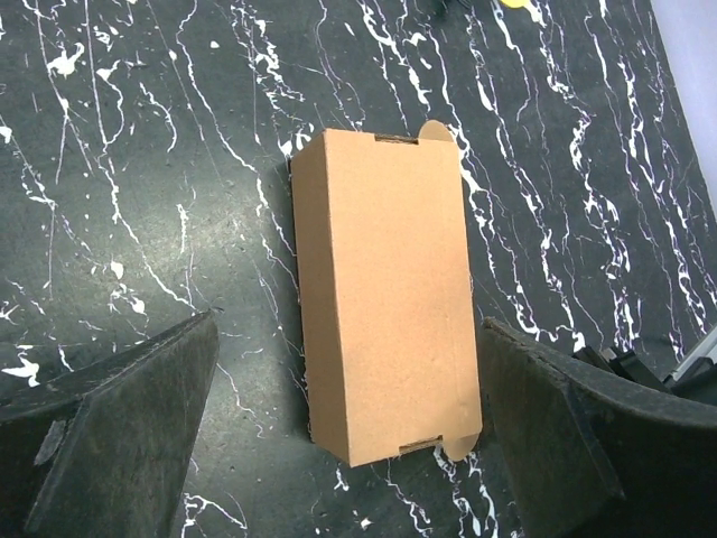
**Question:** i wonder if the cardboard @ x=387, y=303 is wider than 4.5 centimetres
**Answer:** Yes

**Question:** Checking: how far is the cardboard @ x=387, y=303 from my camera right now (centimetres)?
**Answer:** I'd say 24.4 centimetres.

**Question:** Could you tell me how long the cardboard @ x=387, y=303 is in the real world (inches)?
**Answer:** 7.0 inches.

